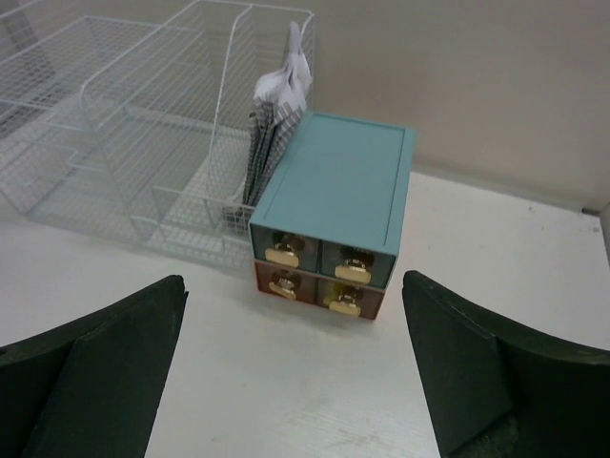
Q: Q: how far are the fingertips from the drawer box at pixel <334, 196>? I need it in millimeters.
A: 299
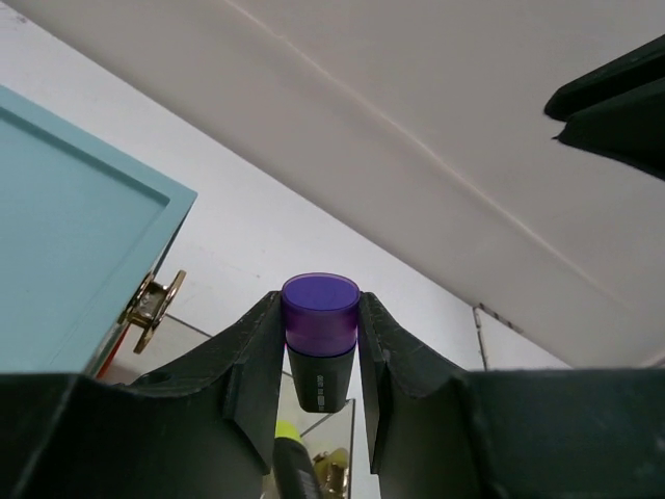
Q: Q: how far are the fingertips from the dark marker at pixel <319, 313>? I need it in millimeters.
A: 23
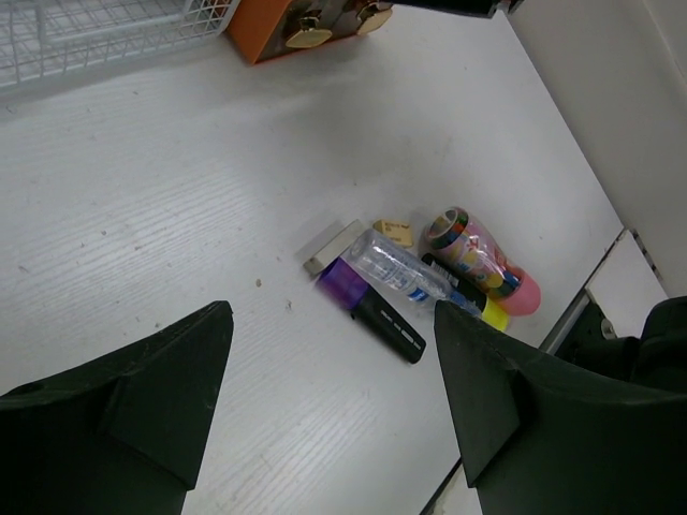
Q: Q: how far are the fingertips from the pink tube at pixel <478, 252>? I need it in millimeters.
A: 248
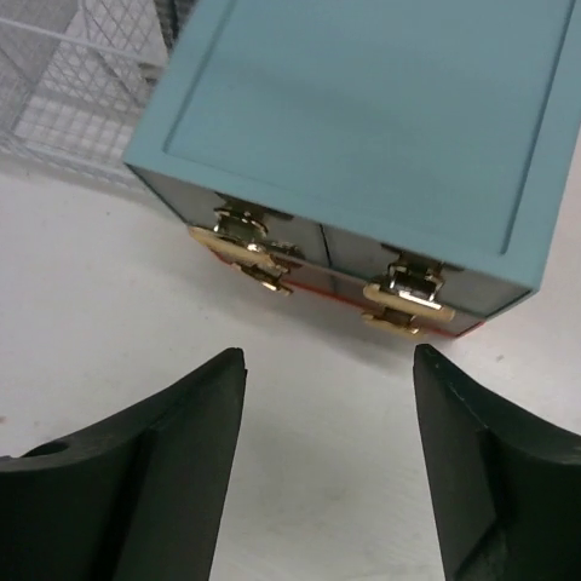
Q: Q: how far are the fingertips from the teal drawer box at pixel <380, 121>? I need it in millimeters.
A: 92
